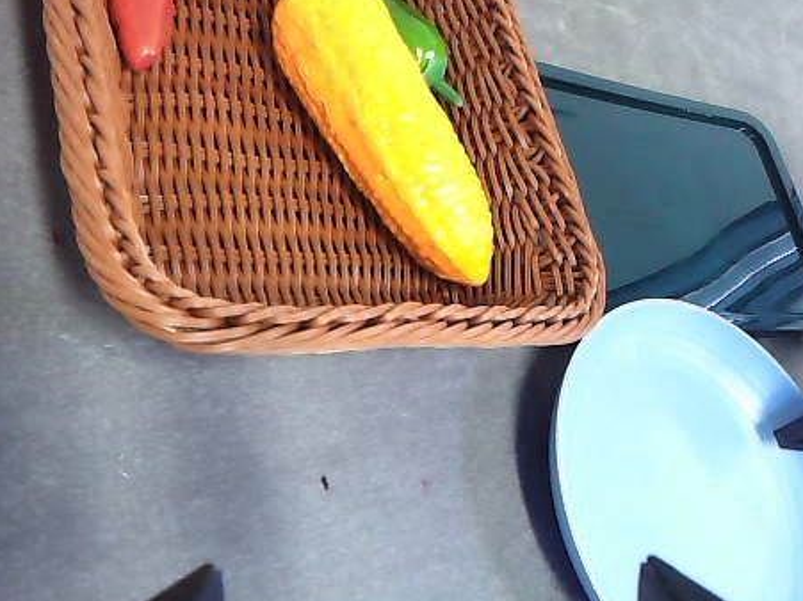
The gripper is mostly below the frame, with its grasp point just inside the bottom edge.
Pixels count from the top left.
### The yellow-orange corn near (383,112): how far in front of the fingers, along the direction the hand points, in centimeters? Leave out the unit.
22.3

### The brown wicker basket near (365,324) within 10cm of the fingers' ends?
no

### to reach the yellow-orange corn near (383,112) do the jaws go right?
no

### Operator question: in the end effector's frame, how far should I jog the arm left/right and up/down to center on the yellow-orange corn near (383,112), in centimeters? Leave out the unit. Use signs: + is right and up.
[-2.0, 6.2]

